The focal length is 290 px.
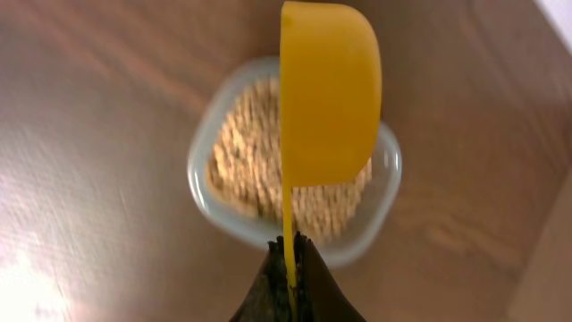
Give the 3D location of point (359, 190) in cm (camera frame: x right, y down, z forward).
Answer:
(6.6, 2.7, 25.1)

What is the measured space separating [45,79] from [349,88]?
214mm

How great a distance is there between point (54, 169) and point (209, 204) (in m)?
0.122

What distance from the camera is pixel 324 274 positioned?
70mm

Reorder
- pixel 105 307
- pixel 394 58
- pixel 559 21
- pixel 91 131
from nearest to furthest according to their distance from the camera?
pixel 91 131
pixel 105 307
pixel 394 58
pixel 559 21

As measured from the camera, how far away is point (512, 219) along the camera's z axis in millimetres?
463

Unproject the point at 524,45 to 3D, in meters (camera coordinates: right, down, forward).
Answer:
(0.337, -0.160, 0.402)

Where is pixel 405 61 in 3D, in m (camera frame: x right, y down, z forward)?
(0.136, -0.109, 0.321)

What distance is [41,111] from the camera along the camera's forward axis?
198 mm

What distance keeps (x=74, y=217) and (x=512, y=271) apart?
24.88 inches

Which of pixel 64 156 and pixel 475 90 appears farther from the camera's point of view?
pixel 475 90

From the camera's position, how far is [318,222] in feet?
0.791

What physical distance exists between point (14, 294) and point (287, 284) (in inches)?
9.98

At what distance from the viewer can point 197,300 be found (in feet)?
0.881

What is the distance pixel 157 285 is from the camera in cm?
25.1

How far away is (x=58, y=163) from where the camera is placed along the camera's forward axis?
0.207 metres

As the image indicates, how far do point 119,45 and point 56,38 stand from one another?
0.122 feet

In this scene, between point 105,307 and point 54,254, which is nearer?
point 54,254

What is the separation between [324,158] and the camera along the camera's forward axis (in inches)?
3.60

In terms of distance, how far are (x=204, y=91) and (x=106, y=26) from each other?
0.262 feet

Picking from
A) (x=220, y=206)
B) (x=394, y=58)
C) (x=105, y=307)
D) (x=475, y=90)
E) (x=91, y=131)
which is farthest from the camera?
(x=475, y=90)

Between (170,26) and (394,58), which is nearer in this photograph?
(170,26)

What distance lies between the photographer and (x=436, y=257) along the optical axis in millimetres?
400
